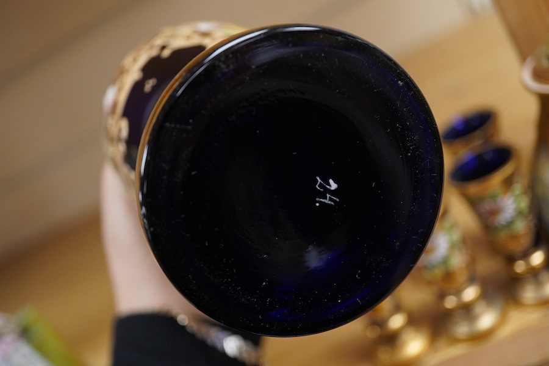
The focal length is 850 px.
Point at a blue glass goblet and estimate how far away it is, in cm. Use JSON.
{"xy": [288, 178], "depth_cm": 27.0}
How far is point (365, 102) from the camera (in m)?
0.27
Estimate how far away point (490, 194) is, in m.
0.37
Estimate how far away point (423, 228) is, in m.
0.28
